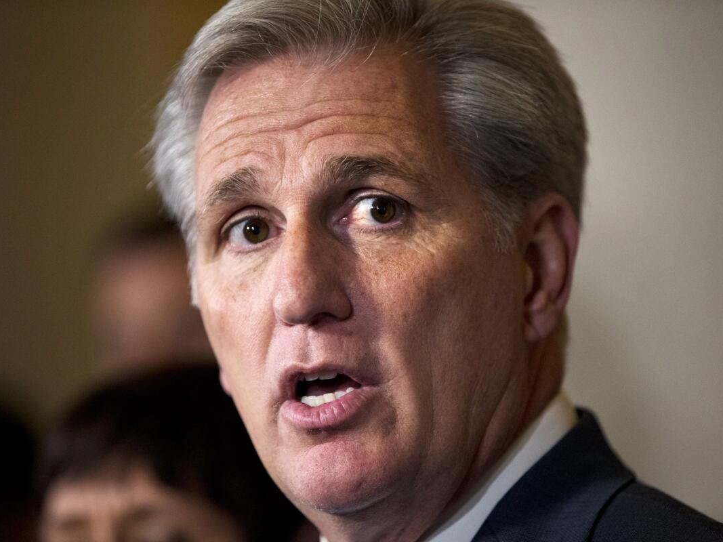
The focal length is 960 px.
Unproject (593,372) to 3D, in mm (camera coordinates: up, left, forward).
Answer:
(-336, -767, 3177)

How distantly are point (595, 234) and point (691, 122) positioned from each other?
1.46ft

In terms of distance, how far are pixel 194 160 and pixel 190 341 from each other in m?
1.56

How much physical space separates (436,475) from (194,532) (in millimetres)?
801

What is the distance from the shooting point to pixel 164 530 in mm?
2201

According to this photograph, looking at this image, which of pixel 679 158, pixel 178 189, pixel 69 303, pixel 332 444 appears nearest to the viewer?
pixel 332 444

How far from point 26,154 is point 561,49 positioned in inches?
126

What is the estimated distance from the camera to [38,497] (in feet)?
8.16

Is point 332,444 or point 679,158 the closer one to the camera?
point 332,444

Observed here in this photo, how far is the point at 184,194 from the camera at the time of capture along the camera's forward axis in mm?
2048

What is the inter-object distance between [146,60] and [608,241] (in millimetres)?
2978

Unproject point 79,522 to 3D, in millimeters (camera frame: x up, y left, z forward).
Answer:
(-603, 677, 2310)

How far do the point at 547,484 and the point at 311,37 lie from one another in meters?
0.90

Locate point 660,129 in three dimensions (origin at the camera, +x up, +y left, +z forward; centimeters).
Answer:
(43, -90, 289)

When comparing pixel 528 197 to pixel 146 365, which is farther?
pixel 146 365

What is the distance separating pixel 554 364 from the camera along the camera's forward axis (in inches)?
75.3

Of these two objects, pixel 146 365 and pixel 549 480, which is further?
pixel 146 365

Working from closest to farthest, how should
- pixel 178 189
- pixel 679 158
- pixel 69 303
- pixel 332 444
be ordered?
pixel 332 444, pixel 178 189, pixel 679 158, pixel 69 303

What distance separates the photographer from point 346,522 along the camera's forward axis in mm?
1675

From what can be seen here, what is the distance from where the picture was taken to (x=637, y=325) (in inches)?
119

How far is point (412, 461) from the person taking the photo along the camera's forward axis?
1.60 meters

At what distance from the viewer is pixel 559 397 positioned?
1.87 m

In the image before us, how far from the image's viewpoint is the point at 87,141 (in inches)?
203
